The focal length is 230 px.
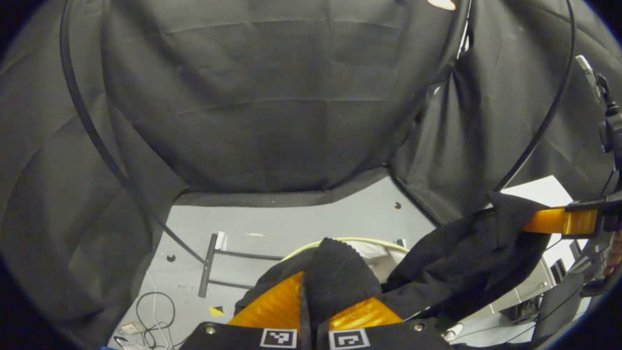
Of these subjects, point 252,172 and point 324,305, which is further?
point 252,172

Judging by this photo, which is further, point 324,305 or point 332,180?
point 332,180

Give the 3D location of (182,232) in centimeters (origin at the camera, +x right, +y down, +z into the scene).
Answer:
(-60.0, 31.6, 90.8)

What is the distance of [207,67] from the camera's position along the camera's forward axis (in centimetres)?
65.1

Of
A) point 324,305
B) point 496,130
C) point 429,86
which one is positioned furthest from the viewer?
point 429,86

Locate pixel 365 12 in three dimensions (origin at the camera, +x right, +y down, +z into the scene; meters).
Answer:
(0.207, -0.689, 0.622)

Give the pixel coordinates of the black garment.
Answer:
[462,258]

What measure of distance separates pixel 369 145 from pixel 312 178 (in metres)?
0.330

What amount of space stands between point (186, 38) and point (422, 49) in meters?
0.959

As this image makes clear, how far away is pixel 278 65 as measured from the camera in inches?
27.90

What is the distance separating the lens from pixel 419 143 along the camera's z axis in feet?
3.591

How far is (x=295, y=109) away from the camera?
2.726 ft

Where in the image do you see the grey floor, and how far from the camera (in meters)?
(321, 215), 1.065 meters

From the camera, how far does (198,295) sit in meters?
0.681

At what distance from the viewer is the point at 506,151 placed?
2.314 ft

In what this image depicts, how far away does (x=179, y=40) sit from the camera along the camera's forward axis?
1.815ft

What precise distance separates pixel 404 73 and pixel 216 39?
0.762 meters

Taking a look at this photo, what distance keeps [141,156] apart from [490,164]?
150.1 cm

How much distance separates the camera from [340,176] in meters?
1.140

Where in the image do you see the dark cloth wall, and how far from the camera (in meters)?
[285, 81], 0.751 meters
